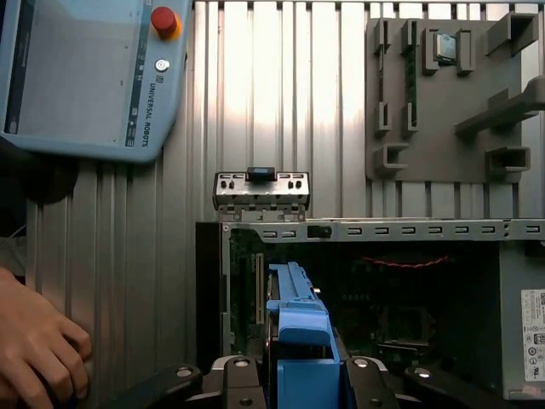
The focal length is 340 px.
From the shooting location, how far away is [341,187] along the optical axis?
0.45m

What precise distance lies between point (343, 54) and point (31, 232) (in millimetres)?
479

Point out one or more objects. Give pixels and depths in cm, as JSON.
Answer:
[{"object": "disk", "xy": [298, 329], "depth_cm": 11.8}, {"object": "grey fixture plate", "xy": [443, 95], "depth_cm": 44.3}, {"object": "small bracket", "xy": [260, 187], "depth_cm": 31.6}, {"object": "teach pendant", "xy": [84, 77], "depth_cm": 41.9}]

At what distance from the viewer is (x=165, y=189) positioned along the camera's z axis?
1.455 ft

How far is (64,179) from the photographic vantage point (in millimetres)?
437

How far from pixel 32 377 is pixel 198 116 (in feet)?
1.18

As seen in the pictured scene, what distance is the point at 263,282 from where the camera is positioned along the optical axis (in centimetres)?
41.4

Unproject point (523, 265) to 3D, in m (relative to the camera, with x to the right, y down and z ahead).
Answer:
(0.216, 0.048, 0.287)

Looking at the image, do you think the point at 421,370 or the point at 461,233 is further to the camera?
the point at 461,233

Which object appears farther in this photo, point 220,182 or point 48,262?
point 48,262

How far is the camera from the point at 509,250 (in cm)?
28.7

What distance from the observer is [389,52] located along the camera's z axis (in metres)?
0.44

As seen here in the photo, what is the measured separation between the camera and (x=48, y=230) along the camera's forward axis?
0.44 metres

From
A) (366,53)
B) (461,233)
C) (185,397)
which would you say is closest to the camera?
(185,397)

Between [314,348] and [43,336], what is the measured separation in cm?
40.3

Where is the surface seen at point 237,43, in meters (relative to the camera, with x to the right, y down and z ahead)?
(-0.048, -0.223, 0.451)

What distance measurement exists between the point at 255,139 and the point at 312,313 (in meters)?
0.35

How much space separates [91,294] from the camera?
44.1cm
